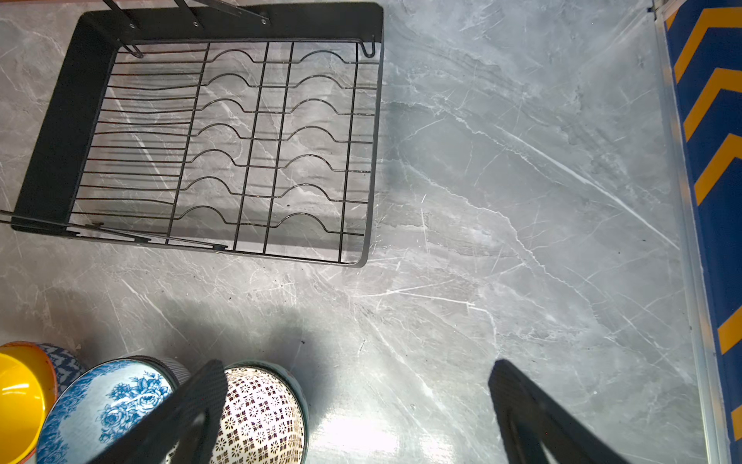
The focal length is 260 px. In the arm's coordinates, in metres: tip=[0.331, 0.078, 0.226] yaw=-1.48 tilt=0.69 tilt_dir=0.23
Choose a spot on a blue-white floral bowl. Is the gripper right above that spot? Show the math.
Blue-white floral bowl: pixel (122, 389)
Going straight down, the gripper lands at: (381, 312)
Gap right in the image ≈ -0.274 m
Gap up in the image ≈ -0.070 m
Image right, in the arm's axes = (cos(yaw), sin(yaw)) = (cos(-1.48), sin(-1.48)) = (0.091, -0.996)
Image up, in the arm's axes = (-sin(yaw), cos(yaw)) = (0.996, 0.091)
Move = gap right × image right + gap up × image up = -0.274 × (0.091, -0.996) + (-0.070) × (0.996, 0.091) = (-0.095, 0.267) m
New position = tip + move = (0.331, 0.078) + (-0.095, 0.267) = (0.236, 0.345) m
Length of the move = √((-0.095)² + 0.267²) = 0.283 m
Lined up (within 0.02 m)? 0.283 ≥ 0.02, so no
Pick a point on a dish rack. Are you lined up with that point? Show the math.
Dish rack: pixel (210, 132)
Going straight down, the gripper lands at: (381, 312)
Gap right in the image ≈ -0.235 m
Gap up in the image ≈ 0.226 m
Image right, in the arm's axes = (cos(yaw), sin(yaw)) = (cos(-1.48), sin(-1.48)) = (0.091, -0.996)
Image up, in the arm's axes = (-sin(yaw), cos(yaw)) = (0.996, 0.091)
Move = gap right × image right + gap up × image up = -0.235 × (0.091, -0.996) + 0.226 × (0.996, 0.091) = (0.204, 0.255) m
New position = tip + move = (0.331, 0.078) + (0.204, 0.255) = (0.535, 0.333) m
Length of the move = √(0.204² + 0.255²) = 0.327 m
Lined up (within 0.02 m)? 0.327 ≥ 0.02, so no
